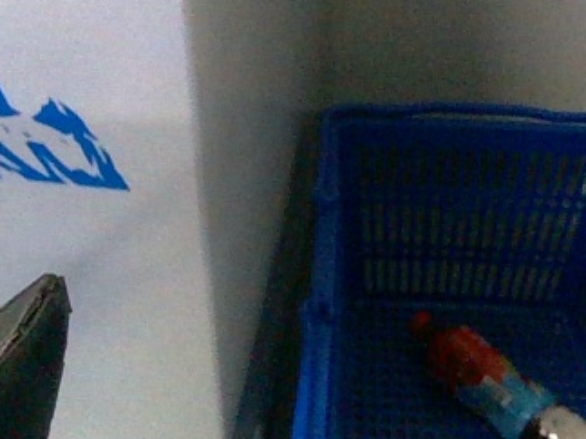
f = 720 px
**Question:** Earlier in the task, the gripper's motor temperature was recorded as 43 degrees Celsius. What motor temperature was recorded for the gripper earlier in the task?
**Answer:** The recorded motor temperature was 43 degrees Celsius.

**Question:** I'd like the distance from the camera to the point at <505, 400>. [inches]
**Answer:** 27.2 inches.

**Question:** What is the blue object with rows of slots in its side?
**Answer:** It is a plastic basket.

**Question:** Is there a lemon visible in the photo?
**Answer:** No, there is no lemon visible in the photo.

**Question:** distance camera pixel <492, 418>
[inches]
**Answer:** 27.5 inches.

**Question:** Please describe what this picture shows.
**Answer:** The picture shows a blue plastic basket with slotted sides holding a red, blue and white object, beside a white surface bearing a blue marking, with a dark object at the left edge.

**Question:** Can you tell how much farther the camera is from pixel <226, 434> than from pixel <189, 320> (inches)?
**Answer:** 2.9 inches.

